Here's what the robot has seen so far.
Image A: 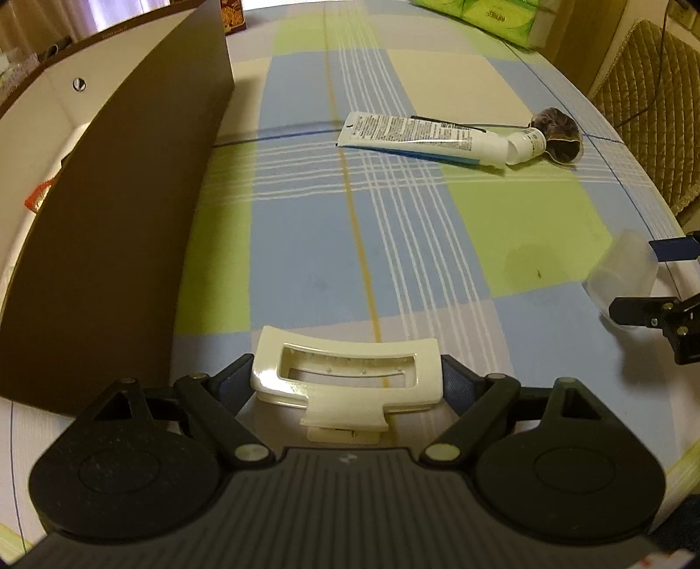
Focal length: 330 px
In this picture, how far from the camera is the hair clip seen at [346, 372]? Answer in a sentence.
It's roughly 149 mm from the lens.
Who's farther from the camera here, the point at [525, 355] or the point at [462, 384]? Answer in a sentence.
It would be the point at [525, 355].
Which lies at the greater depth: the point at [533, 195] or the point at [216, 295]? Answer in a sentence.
The point at [533, 195] is further.
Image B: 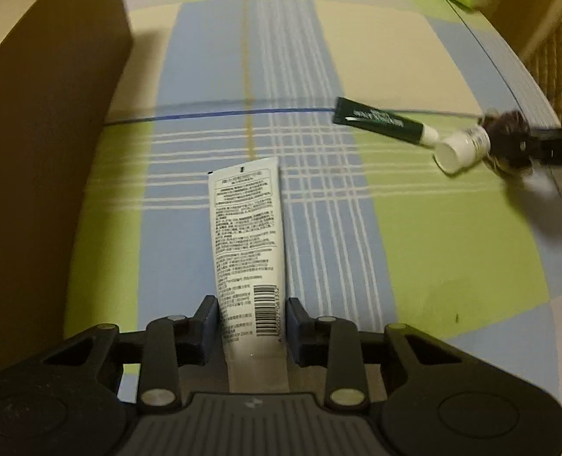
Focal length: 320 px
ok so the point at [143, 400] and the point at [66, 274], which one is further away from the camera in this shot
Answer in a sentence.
It's the point at [66, 274].
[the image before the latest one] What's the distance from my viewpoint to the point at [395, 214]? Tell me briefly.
Maybe 218 mm.
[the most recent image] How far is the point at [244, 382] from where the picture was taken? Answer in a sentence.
The depth is 133 mm.
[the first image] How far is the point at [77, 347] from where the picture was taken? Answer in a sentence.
The depth is 85 mm.
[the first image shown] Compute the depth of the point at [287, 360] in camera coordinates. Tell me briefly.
Looks like 145 mm.
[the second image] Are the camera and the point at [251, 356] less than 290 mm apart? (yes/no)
yes
